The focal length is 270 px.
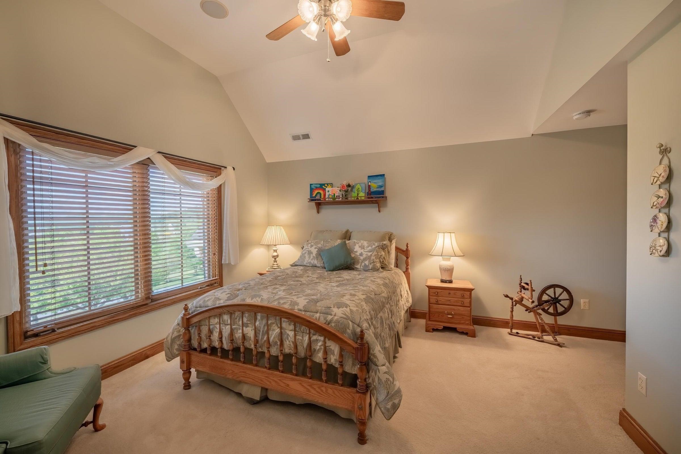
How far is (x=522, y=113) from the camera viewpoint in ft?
10.1

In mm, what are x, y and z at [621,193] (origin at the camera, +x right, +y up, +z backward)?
(3060, 363, -2973)

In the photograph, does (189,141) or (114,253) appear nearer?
(114,253)

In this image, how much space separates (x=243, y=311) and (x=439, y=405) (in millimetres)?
1568

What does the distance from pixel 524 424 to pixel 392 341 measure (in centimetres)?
104

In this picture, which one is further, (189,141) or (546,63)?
(189,141)

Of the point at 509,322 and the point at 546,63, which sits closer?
the point at 546,63

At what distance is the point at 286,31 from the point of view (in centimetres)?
197

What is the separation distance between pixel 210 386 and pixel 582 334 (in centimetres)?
391

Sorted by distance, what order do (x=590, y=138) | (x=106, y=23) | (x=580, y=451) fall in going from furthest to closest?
(x=590, y=138) > (x=106, y=23) > (x=580, y=451)

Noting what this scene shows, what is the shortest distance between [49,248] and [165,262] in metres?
0.99

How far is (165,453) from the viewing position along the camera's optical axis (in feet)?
5.14

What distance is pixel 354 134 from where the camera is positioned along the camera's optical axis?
3814mm

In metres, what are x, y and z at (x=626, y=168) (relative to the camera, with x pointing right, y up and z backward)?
(3.20, 0.65, -3.05)

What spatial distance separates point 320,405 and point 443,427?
801mm

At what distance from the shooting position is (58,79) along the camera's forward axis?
210 cm

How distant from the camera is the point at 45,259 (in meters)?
2.07

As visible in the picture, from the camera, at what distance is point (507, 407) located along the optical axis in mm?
1936

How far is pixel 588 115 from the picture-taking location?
2627 millimetres

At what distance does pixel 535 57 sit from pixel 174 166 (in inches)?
151

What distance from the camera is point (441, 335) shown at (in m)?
3.23

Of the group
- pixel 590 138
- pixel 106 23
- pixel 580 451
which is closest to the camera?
pixel 580 451

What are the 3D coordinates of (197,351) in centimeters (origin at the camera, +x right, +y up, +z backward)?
(-115, -100, -220)
